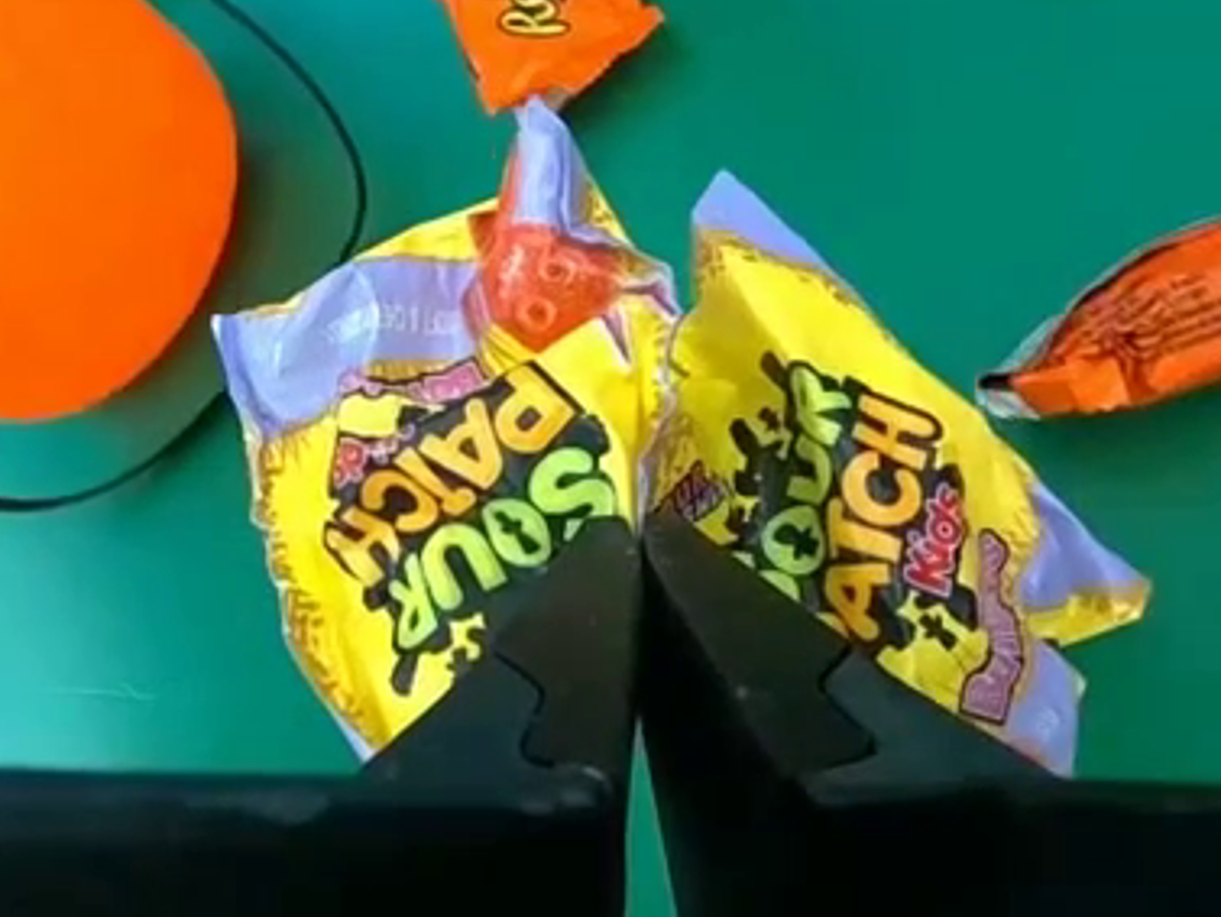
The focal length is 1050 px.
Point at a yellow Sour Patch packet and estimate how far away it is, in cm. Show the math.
Pixel: (448, 377)
Edges: (270, 553), (666, 279)
Apparent size = √((666 − 270)² + (553 − 279)²) = 482 px
True size ≈ 6.0 cm
Depth = focal length × true size ÷ apparent size = 1050 × 6.0 ÷ 482 = 13.1 cm
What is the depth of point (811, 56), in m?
0.25
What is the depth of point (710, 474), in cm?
12.9
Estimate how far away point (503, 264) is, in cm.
12.6
